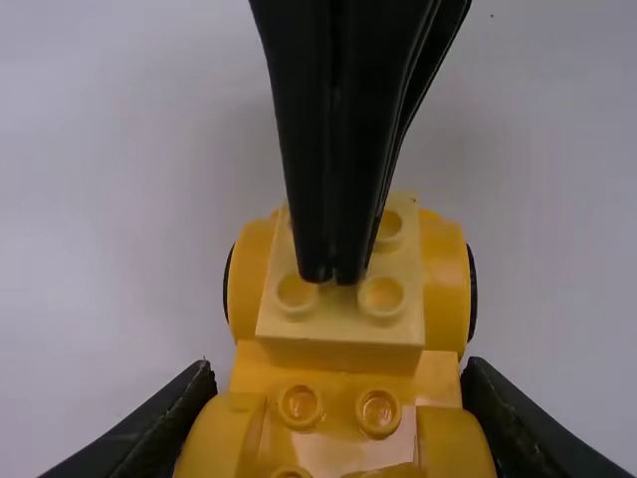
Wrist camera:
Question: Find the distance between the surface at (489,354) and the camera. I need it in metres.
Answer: 0.106m.

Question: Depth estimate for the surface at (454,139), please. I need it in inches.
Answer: 6.0in.

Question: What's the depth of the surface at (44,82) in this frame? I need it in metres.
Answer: 0.201m.

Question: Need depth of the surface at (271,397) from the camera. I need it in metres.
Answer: 0.079m.

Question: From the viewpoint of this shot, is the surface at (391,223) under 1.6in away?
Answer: Nope.

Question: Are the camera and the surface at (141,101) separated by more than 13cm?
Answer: Yep.

